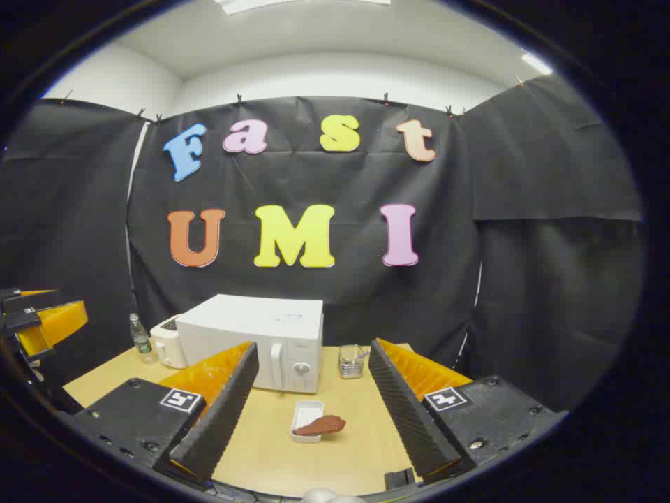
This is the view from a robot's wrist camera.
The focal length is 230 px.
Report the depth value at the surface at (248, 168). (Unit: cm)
Approx. 93.8 centimetres.
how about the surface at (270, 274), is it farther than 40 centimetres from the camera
Yes.
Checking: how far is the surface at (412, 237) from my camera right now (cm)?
Approx. 97.4 centimetres.
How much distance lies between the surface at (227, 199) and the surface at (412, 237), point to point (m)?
Approx. 0.866 metres.
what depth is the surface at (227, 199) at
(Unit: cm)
Approx. 92.9 centimetres.
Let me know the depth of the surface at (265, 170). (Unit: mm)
Approx. 948 millimetres.
